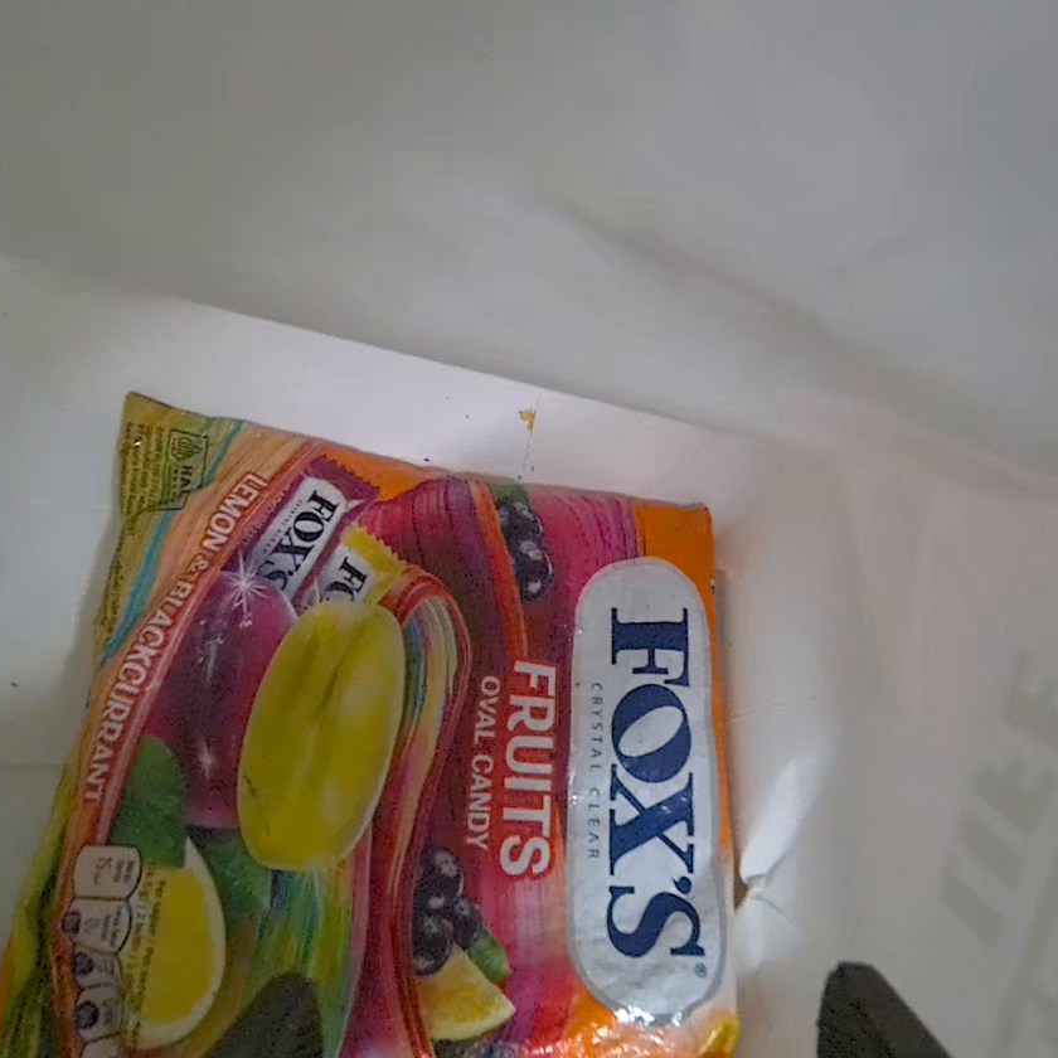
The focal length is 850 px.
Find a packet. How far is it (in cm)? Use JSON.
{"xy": [393, 776], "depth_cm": 18.9}
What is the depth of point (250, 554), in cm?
20.5
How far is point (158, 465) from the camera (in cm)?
21.7
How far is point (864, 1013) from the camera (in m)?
0.08
